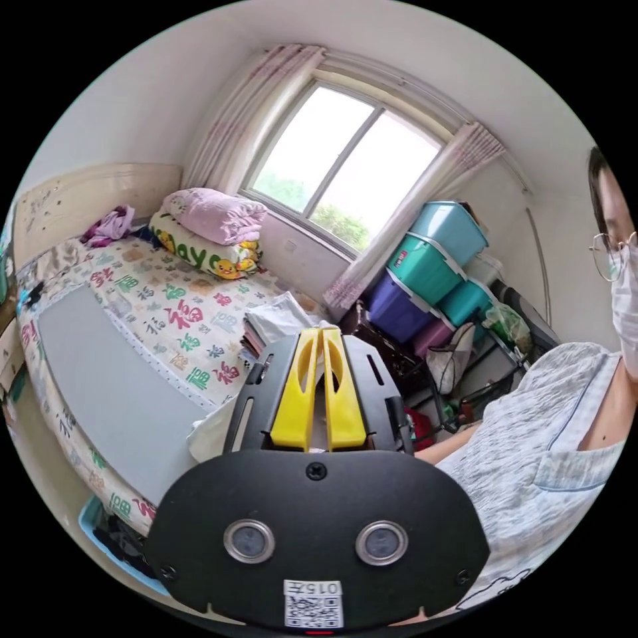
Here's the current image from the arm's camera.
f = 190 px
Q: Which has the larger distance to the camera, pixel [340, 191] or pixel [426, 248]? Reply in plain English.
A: Of pixel [340, 191] and pixel [426, 248], the more remote from the camera is pixel [340, 191].
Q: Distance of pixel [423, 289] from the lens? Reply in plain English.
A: Pixel [423, 289] lies at roughly 42.7 inches from the camera.
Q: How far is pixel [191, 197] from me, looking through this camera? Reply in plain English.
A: Measured from the camera, pixel [191, 197] is 39.3 inches away.
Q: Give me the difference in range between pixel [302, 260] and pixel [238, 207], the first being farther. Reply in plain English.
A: Along the optical axis, pixel [302, 260] is offset behind pixel [238, 207] by 26.2 inches.
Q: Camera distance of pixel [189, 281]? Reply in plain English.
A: The depth of pixel [189, 281] is 44.2 inches.
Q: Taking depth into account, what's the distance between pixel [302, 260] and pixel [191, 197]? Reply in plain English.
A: A string stretched from pixel [302, 260] to pixel [191, 197] would measure 44.7 inches.
